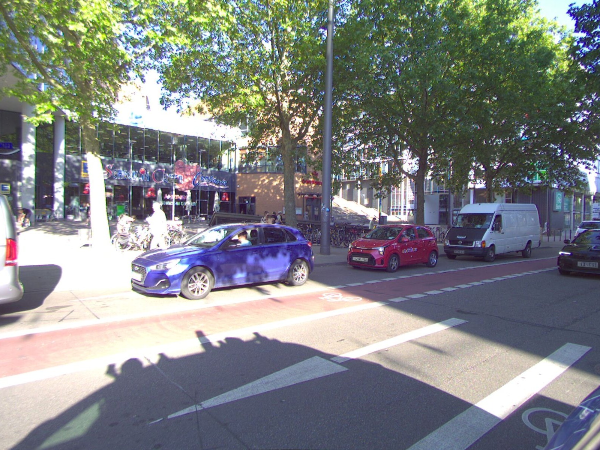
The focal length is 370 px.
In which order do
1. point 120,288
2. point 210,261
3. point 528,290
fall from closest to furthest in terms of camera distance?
point 210,261 < point 120,288 < point 528,290

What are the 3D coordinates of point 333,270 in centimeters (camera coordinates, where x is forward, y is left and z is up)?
(1132, -100, -134)

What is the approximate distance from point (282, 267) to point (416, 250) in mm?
5754

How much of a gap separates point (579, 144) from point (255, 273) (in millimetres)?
30773

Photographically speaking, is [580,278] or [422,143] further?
[422,143]

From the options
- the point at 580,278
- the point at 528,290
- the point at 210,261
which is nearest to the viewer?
the point at 210,261

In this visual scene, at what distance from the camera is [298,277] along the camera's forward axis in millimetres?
8855

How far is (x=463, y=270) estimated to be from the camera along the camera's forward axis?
39.1 feet

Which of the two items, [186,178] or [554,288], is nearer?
[554,288]

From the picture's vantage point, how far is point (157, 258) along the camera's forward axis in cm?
697

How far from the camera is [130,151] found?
37487mm

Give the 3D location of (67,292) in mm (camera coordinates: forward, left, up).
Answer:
(7419, 4708, -1305)

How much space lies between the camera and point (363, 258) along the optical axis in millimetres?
11837

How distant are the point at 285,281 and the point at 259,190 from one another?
36.6 metres

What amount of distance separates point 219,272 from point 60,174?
1322 inches

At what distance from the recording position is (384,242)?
11589mm

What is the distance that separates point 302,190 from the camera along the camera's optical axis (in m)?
45.3

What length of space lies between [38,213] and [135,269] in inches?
1194

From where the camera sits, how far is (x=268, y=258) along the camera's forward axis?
324 inches

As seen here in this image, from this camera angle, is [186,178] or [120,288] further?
[186,178]

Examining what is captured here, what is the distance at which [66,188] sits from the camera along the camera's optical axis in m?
34.9

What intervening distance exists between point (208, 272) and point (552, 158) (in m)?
37.8

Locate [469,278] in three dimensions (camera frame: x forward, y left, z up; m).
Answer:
(10.36, -4.63, -1.40)
